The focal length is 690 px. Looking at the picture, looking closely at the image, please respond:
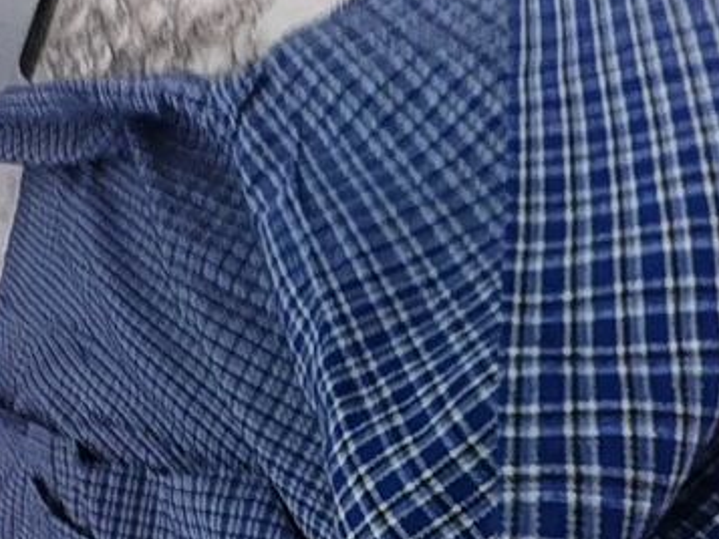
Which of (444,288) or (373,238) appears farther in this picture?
(373,238)

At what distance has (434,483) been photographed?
0.16 m

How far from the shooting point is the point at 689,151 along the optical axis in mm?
151

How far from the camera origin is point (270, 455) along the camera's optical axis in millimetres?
259

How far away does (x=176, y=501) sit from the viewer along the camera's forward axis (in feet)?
1.01

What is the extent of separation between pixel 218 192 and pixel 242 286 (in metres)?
0.05

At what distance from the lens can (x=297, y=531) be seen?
253 mm

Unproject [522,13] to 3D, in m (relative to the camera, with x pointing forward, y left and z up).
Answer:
(0.197, -0.048, 0.078)

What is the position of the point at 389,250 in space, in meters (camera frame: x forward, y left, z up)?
(0.216, -0.009, 0.006)

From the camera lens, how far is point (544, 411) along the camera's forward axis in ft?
0.46

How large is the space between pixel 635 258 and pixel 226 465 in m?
0.20

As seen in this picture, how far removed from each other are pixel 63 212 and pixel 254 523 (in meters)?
0.27

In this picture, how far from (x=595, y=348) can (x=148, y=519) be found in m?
0.26

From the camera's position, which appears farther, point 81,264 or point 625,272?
point 81,264

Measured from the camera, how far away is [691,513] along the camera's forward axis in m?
0.15

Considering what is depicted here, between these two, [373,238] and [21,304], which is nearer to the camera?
[373,238]

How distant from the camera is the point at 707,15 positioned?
15.7 cm

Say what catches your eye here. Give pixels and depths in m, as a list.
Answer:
- shirt (629, 222): 0.155 m
